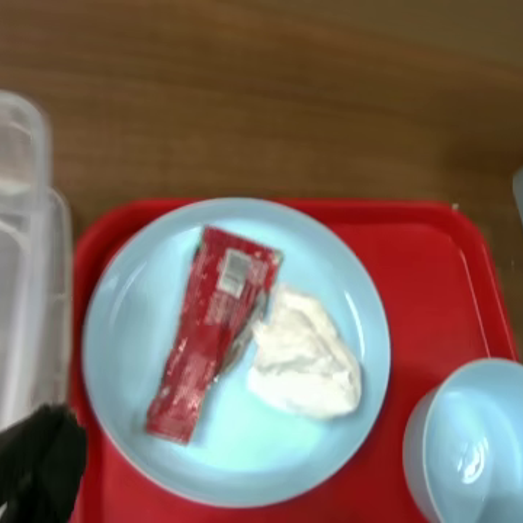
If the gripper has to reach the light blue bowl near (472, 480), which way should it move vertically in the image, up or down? down
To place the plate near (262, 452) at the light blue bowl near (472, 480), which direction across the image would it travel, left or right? right
